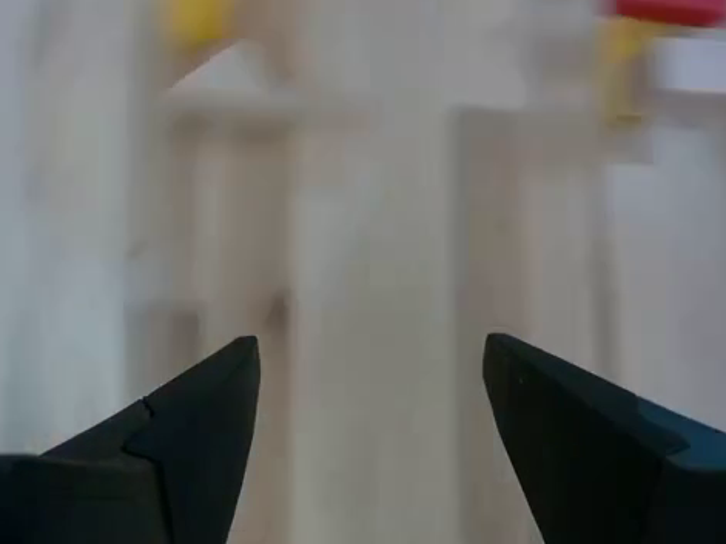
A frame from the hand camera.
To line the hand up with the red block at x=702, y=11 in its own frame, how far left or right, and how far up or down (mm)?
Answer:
The alignment correction needed for the red block at x=702, y=11 in the tool frame is 201 mm right and 98 mm up.
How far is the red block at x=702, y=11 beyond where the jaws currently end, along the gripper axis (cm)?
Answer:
Estimated 21.6 cm.
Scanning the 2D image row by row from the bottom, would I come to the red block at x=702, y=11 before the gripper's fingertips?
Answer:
No.
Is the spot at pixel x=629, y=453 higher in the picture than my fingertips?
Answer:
No.
